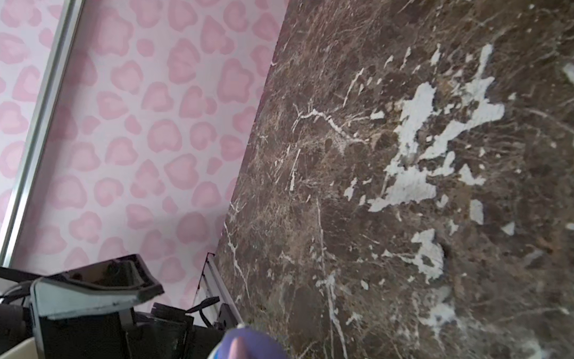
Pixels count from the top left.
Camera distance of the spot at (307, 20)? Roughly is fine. 602 millimeters
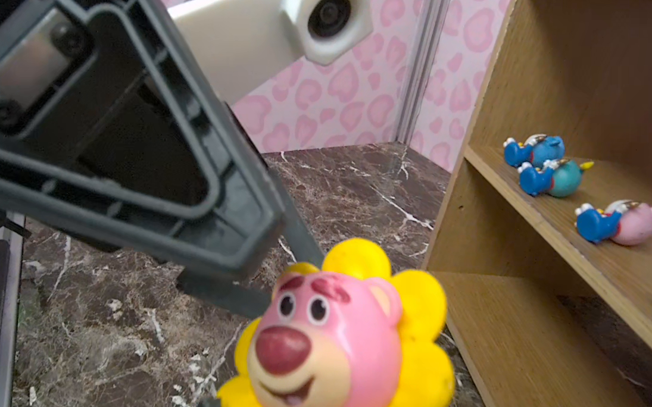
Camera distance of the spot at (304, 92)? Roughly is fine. 779 millimeters
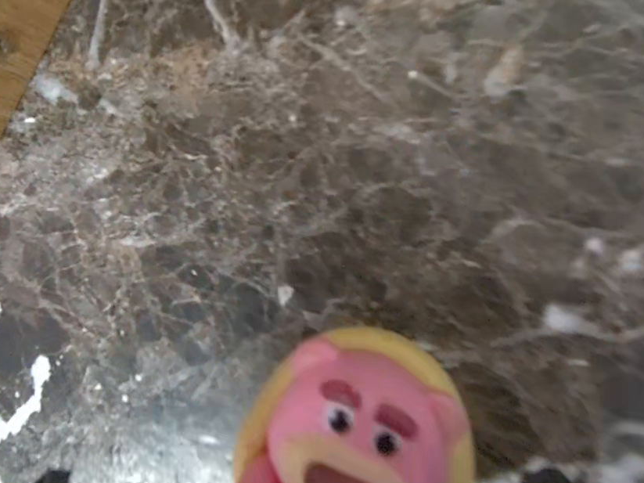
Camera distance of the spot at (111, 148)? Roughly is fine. 149 millimeters
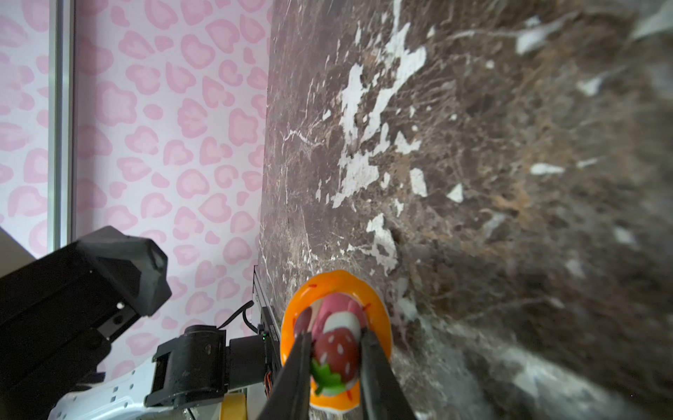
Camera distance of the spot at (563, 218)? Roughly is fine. 65 millimeters
